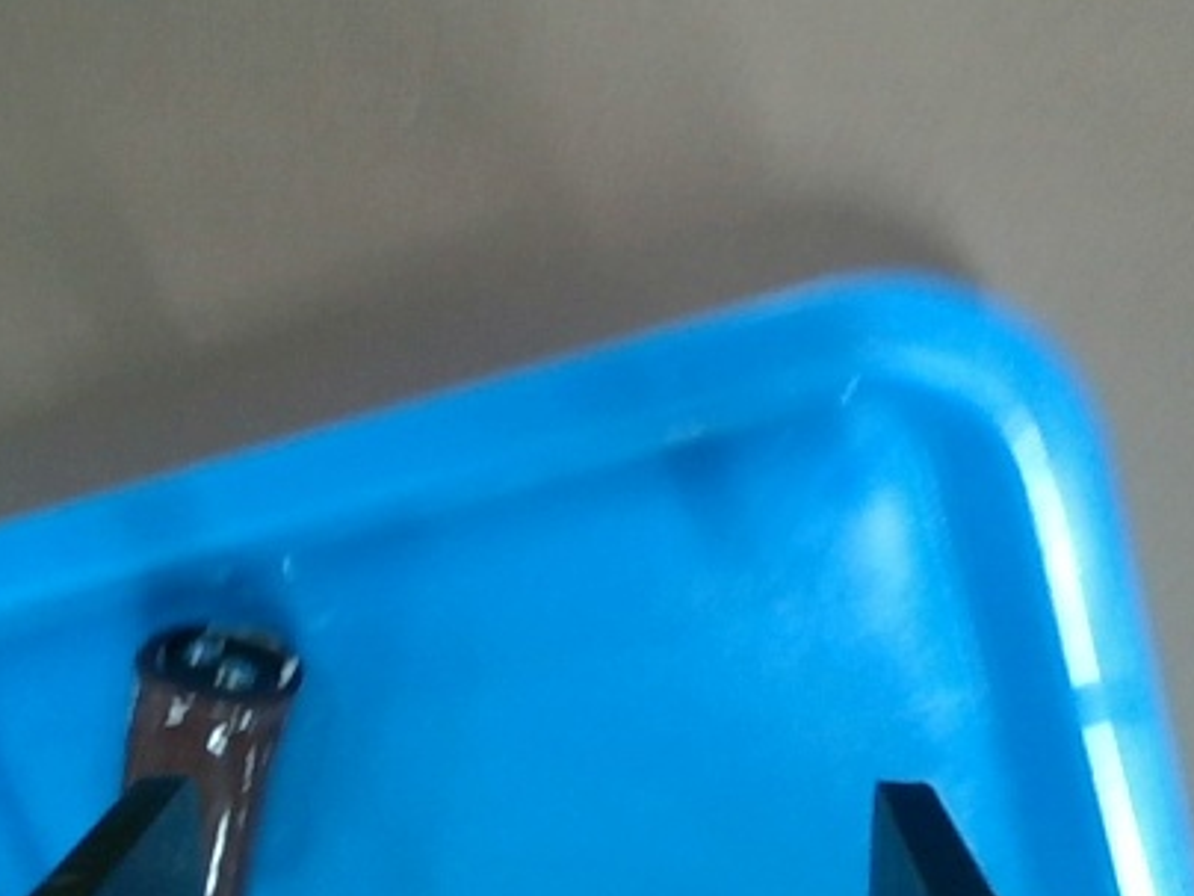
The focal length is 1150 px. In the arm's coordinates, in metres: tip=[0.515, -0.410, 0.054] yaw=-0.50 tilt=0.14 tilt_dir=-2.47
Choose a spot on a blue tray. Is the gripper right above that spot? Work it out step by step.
Blue tray: pixel (628, 607)
Spot straight below the gripper: (568, 674)
Error right in the picture ≈ 0.012 m
Error up in the picture ≈ 0.014 m
Picture right, in the arm's axes = (cos(yaw), sin(yaw)) = (cos(-0.50), sin(-0.50)) = (0.878, -0.479)
Picture up, in the arm's axes = (-sin(yaw), cos(yaw)) = (0.479, 0.878)
Move = error right × picture right + error up × picture up = 0.012 × (0.878, -0.479) + 0.014 × (0.479, 0.878) = (0.017, 0.007) m
Target = tip + move = (0.515, -0.410) + (0.017, 0.007) = (0.532, -0.403) m
Length of the move = √(0.017² + 0.007²) = 0.018 m
Lined up (within 0.02 m)? 0.018 < 0.02, so yes
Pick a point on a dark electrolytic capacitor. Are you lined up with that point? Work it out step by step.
Dark electrolytic capacitor: pixel (214, 681)
Spot straight below the gripper: (568, 674)
Error right in the picture ≈ -0.062 m
Error up in the picture ≈ 0.006 m
Picture right, in the arm's axes = (cos(yaw), sin(yaw)) = (cos(-0.50), sin(-0.50)) = (0.878, -0.479)
Picture up, in the arm's axes = (-sin(yaw), cos(yaw)) = (0.479, 0.878)
Move = error right × picture right + error up × picture up = -0.062 × (0.878, -0.479) + 0.006 × (0.479, 0.878) = (-0.052, 0.035) m
Target = tip + move = (0.515, -0.410) + (-0.052, 0.035) = (0.463, -0.375) m
Length of the move = √((-0.052)² + 0.035²) = 0.063 m
Lined up (within 0.02 m)? 0.063 ≥ 0.02, so no
